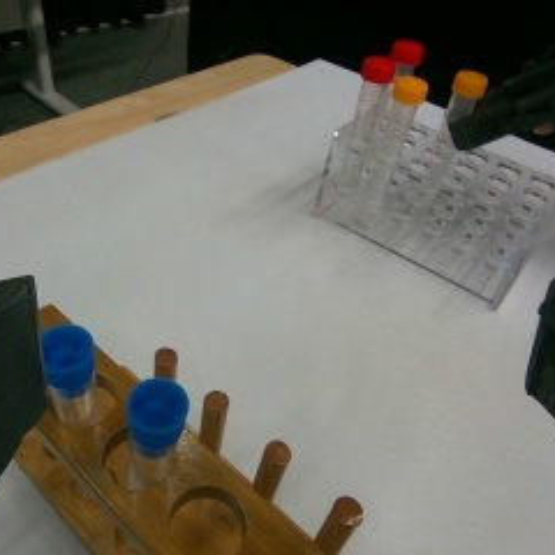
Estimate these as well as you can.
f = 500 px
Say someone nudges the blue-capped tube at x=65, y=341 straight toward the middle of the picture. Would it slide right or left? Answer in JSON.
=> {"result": "right"}
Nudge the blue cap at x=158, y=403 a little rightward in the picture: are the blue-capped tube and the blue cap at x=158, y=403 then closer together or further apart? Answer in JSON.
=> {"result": "further apart"}
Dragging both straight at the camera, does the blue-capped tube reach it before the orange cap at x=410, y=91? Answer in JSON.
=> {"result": "yes"}
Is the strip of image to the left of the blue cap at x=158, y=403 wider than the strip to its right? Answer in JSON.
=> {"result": "no"}
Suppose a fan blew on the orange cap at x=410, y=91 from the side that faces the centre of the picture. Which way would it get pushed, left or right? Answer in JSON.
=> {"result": "right"}
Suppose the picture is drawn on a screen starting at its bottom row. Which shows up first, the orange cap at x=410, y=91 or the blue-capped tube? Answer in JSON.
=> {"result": "the blue-capped tube"}
